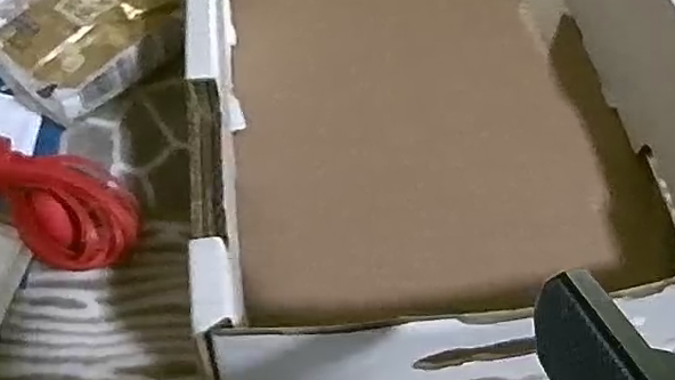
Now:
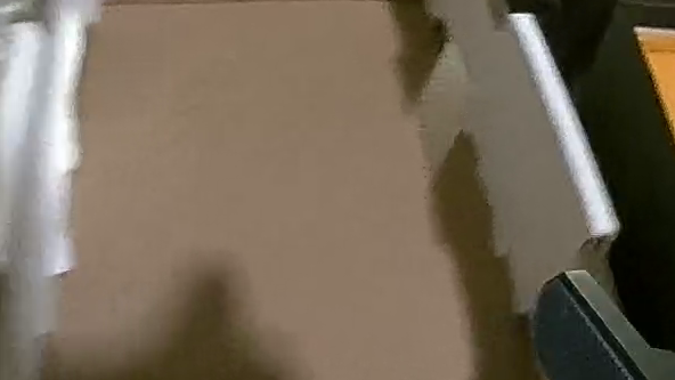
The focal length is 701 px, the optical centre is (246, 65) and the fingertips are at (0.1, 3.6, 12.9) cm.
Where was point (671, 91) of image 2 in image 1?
out of view
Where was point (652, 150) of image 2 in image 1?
out of view
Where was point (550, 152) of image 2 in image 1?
[655, 1]
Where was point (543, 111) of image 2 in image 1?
out of view
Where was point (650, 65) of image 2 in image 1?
out of view
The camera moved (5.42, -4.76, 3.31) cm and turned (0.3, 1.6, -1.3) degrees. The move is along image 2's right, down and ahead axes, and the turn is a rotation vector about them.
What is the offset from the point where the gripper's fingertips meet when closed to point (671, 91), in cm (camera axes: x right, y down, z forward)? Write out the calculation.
Same point in image 1: out of view, so can't triangulate
Depth ~ 24.5 cm
Right of the camera ~ 17.1 cm
Down from the camera ~ 1.0 cm
Offset = (right, down, depth) - fingertips = (17.1, 1.0, 24.5) - (0.1, 3.6, 12.9) = (17.0, -2.6, 11.6) cm
If I closed now, would that point be between the fingertips? no
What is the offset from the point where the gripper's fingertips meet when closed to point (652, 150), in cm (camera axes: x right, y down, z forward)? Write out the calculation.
Same point in image 1: out of view, so can't triangulate
Depth ~ 23.2 cm
Right of the camera ~ 15.4 cm
Down from the camera ~ 3.2 cm
Offset = (right, down, depth) - fingertips = (15.4, 3.2, 23.2) - (0.1, 3.6, 12.9) = (15.3, -0.4, 10.3) cm
If I closed now, would that point be between the fingertips? no
